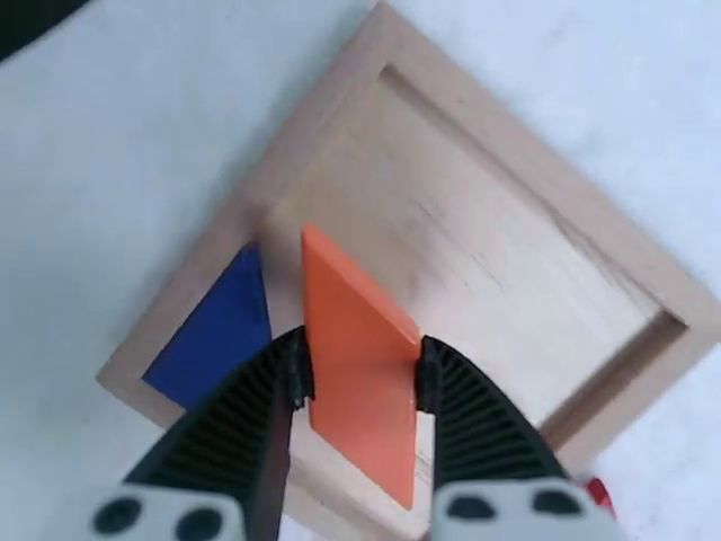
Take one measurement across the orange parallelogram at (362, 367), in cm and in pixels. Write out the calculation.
Actual span ~ 2.5 cm
Endpoints: (312, 370), (417, 364)
Span in pixels = sqrt((417 - 312)**2 + (370 - 364)**2) = 105 px
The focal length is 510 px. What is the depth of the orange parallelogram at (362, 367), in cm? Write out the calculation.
Distance = focal length * actual span / span in pixels = 510 * 2.5 / 105 = 12.1 cm
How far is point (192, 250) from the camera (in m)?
0.13
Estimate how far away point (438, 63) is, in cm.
11.8
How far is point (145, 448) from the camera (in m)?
0.15
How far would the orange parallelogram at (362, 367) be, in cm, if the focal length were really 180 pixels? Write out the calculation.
Distance = focal length * actual span / span in pixels = 180 * 2.5 / 105 = 4.3 cm
